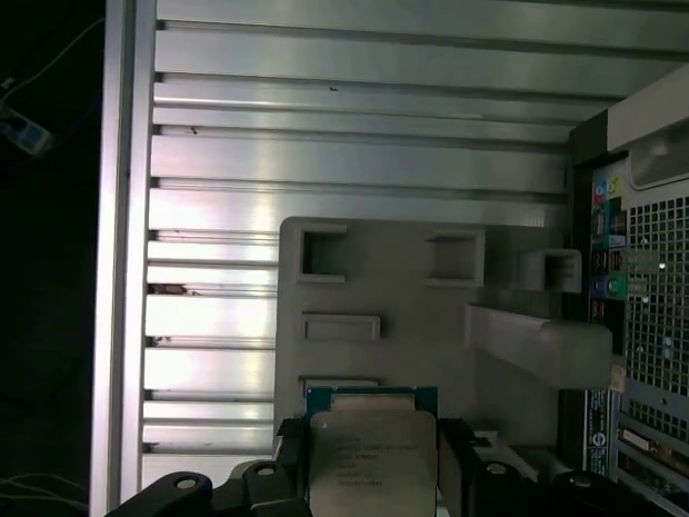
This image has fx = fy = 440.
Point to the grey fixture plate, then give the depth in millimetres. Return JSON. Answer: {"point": [436, 317], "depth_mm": 330}
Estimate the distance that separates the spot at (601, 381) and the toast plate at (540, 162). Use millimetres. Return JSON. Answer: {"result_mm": null}
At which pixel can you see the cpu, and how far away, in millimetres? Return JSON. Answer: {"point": [372, 461], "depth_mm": 139}
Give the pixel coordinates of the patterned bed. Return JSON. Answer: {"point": null}
